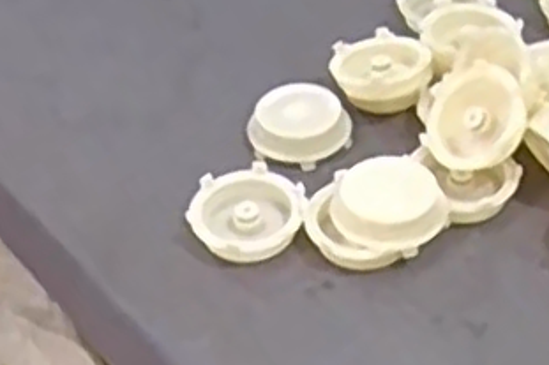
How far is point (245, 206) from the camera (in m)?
0.530
